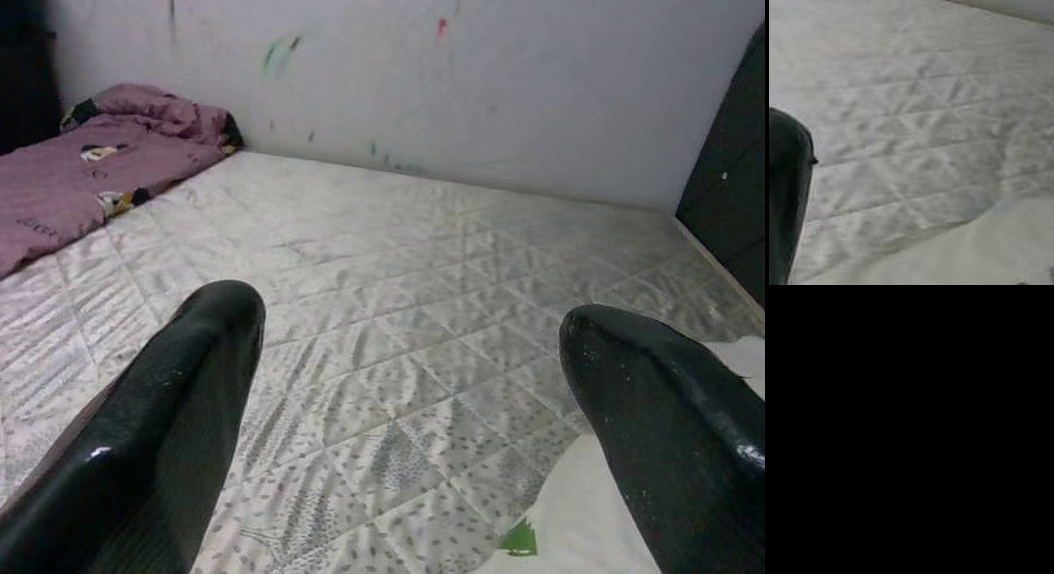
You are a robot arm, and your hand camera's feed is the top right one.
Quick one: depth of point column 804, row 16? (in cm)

around 112.1 cm

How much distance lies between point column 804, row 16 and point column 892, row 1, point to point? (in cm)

around 21.0 cm

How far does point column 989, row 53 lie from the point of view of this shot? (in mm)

around 1087 mm

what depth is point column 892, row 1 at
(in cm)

around 124.4 cm

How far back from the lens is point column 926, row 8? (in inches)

around 49.0 in

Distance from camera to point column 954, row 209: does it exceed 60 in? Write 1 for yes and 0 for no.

0

